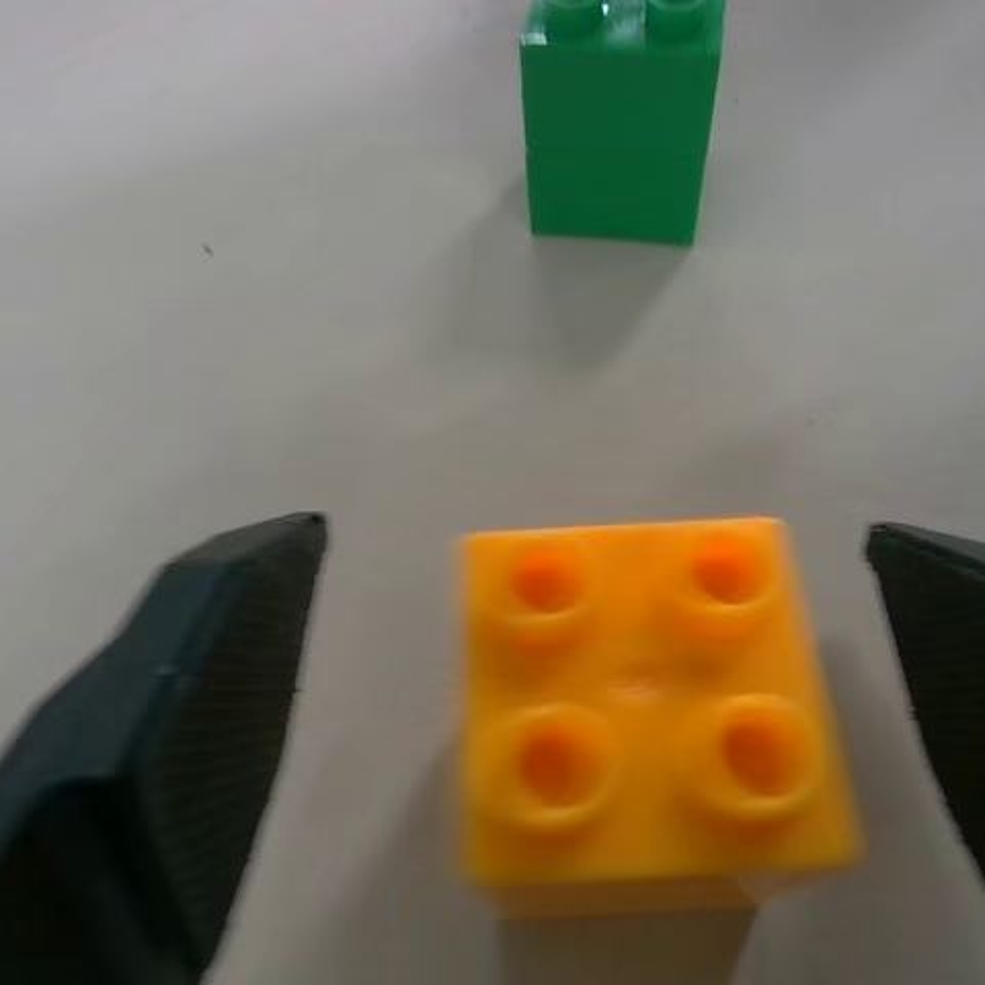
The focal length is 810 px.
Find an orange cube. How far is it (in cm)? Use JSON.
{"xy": [653, 764], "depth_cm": 7.8}
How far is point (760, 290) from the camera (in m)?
0.146
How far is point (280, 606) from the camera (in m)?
0.087
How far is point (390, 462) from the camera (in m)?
0.134
